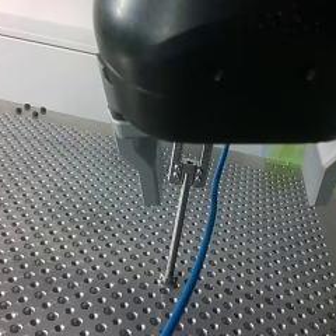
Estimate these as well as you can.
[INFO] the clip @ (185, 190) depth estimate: 370 mm
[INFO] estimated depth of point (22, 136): 678 mm
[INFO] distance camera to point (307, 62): 81 mm
